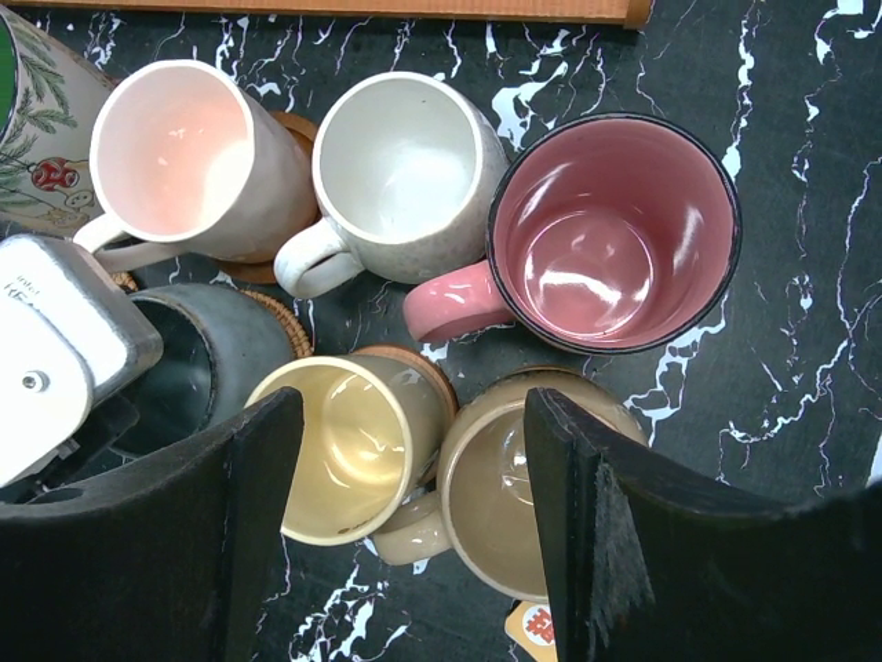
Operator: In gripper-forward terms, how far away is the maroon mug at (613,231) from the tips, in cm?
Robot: 15.0 cm
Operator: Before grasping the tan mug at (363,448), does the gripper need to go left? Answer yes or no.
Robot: Yes
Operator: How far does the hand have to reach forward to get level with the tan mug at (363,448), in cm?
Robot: 7.2 cm
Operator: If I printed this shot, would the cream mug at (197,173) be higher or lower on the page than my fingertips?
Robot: Higher
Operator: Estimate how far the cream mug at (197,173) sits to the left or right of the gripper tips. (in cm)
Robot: 12.8 cm to the left
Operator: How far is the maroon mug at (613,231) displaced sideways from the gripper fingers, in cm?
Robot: 10.5 cm to the right
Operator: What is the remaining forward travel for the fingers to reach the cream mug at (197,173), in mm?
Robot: 187 mm
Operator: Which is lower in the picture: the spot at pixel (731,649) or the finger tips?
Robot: The spot at pixel (731,649)
